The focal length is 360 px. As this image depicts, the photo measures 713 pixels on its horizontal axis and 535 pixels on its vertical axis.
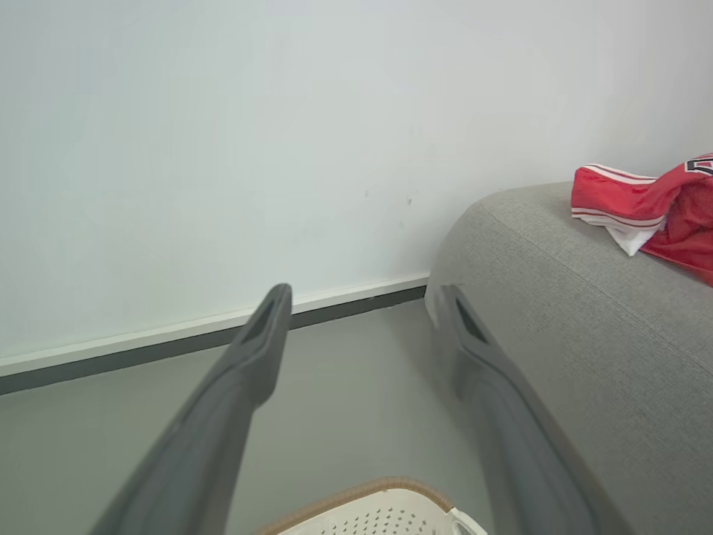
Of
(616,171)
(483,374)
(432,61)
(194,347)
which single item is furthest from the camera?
(194,347)

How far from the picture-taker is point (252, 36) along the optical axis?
1.403 ft

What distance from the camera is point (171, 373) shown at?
1.964ft

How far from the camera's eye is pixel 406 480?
368 millimetres

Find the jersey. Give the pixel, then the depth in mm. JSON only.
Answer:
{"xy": [687, 215], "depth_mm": 374}

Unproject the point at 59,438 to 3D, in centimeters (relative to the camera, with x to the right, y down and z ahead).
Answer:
(-42.1, 24.1, 48.5)

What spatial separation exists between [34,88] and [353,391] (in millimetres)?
577

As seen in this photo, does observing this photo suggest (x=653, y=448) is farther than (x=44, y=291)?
No

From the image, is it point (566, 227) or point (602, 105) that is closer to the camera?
point (566, 227)

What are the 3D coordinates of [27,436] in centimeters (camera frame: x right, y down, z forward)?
(-46.4, 23.8, 47.9)

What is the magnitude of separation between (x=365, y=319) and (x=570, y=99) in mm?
595

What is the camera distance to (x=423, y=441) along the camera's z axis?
1.822 ft

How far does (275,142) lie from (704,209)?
51.2 centimetres

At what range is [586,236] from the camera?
44.4cm

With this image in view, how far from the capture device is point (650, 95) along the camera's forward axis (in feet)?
2.57

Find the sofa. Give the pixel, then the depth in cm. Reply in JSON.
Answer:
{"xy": [628, 356], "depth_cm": 35.7}

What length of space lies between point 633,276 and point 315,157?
43.7cm

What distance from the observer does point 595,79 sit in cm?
69.2

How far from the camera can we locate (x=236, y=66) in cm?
43.8
